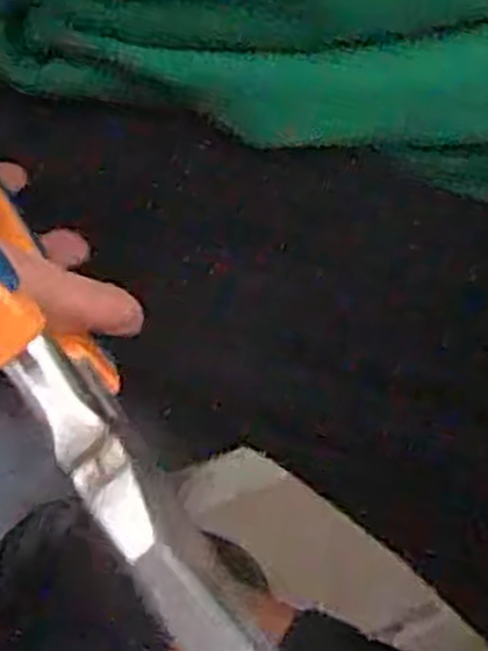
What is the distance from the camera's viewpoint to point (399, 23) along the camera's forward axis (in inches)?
10.45

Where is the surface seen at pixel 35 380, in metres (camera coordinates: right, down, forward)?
(-0.046, 0.012, 0.202)

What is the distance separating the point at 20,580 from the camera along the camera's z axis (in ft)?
1.14

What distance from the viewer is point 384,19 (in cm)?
26.5

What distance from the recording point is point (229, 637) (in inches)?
7.16

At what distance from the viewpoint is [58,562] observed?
0.35 meters

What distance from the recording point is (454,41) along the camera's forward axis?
262 mm

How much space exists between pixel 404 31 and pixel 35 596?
0.24 meters

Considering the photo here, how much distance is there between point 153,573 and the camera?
0.609ft

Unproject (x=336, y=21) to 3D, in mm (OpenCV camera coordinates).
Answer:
(28, -92, 269)

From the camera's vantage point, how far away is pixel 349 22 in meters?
0.27

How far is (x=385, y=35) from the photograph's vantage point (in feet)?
0.88

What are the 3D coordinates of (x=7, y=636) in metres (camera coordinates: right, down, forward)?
(-0.085, 0.110, 0.339)
